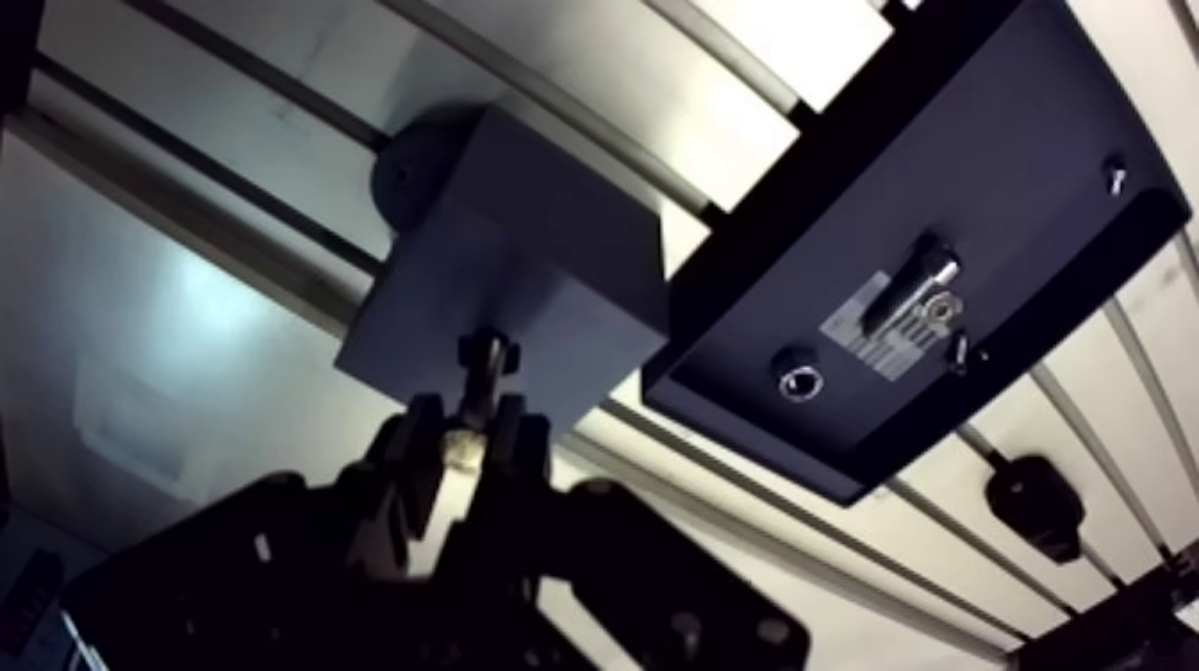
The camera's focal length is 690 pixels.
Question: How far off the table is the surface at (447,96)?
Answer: 0 millimetres

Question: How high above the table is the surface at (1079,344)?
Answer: 0 millimetres

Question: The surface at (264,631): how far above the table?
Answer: 183 millimetres

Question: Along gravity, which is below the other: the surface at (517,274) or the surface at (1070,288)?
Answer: The surface at (1070,288)

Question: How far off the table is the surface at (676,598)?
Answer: 166 millimetres

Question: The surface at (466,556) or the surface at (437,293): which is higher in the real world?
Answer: The surface at (466,556)

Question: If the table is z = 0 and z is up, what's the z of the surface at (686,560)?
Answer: 157 millimetres

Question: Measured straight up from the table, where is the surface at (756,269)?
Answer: 28 millimetres

